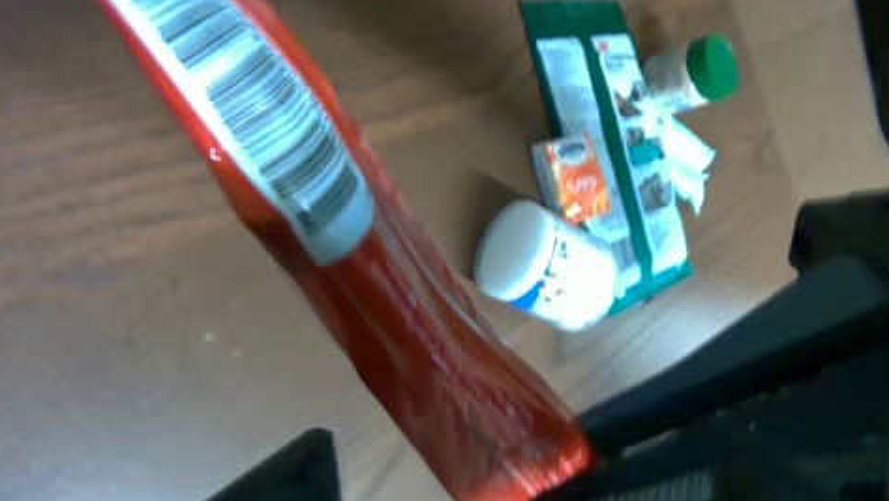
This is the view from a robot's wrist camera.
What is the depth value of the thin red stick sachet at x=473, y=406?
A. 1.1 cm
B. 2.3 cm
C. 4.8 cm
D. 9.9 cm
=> D
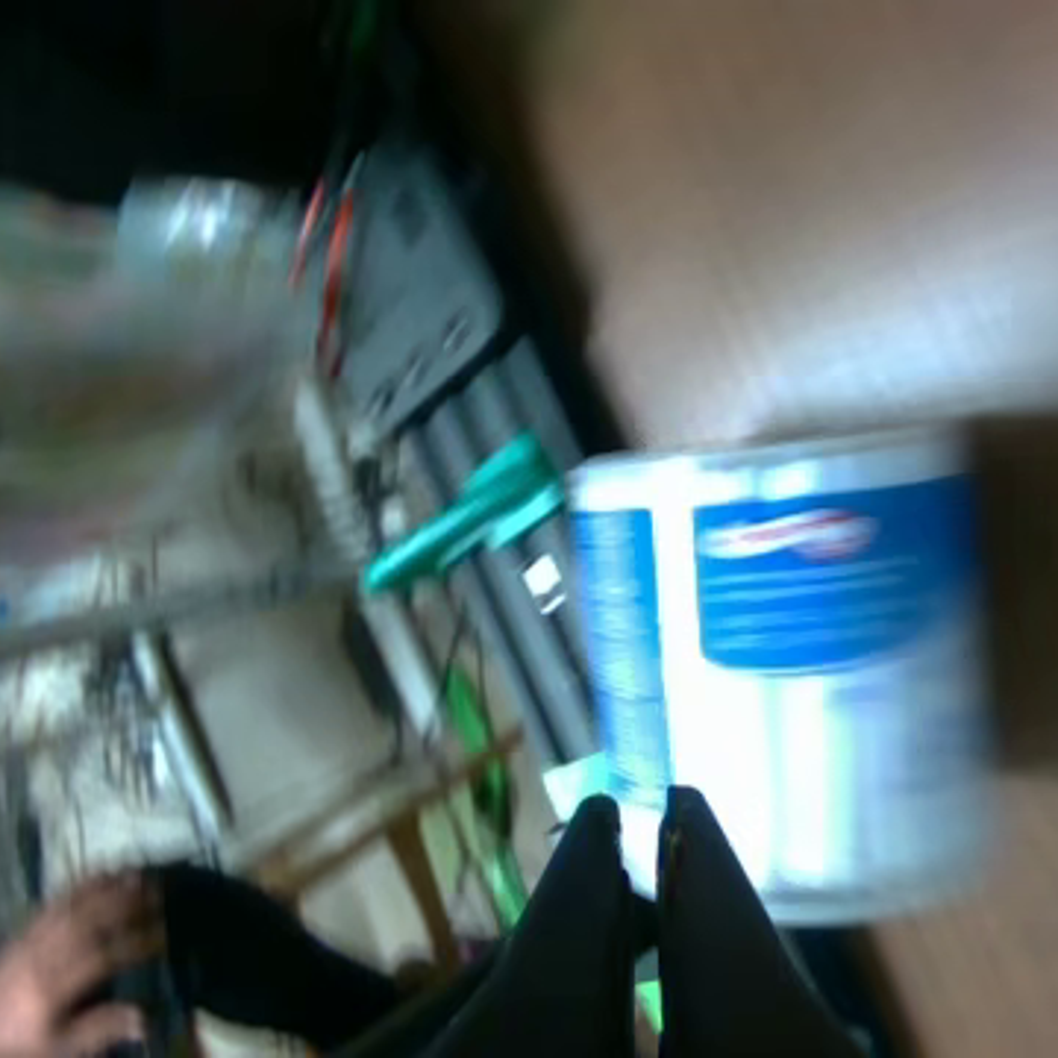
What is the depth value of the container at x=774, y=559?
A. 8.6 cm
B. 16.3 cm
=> B
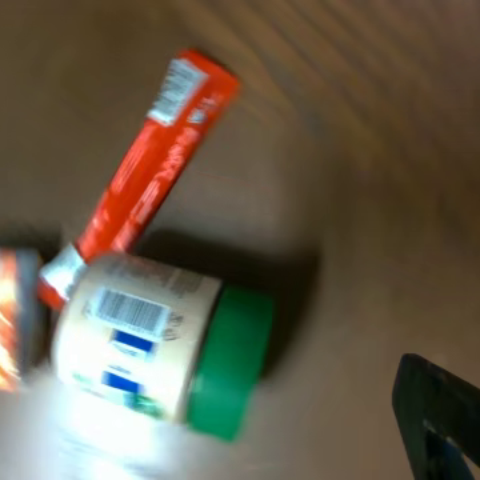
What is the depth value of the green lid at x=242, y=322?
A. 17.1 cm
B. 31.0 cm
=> A
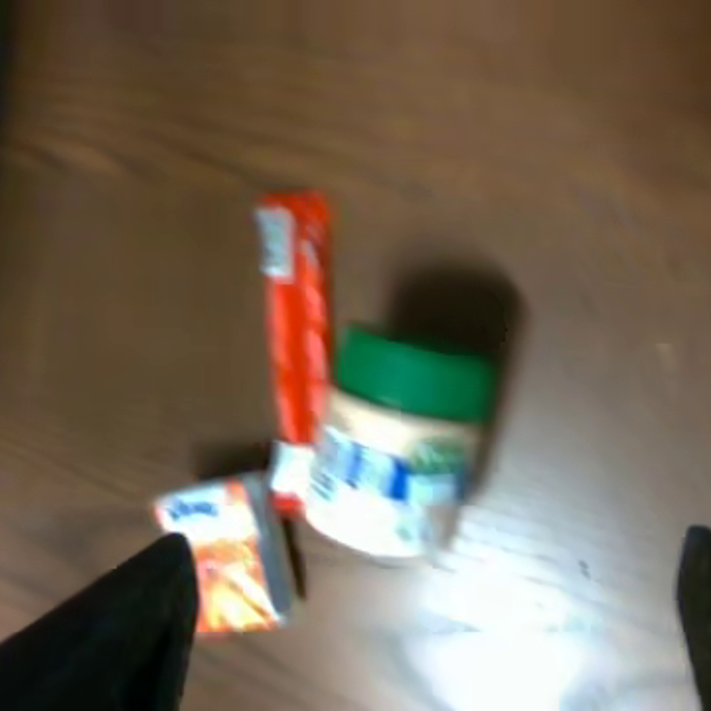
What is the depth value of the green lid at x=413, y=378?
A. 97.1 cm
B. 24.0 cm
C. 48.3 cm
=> B
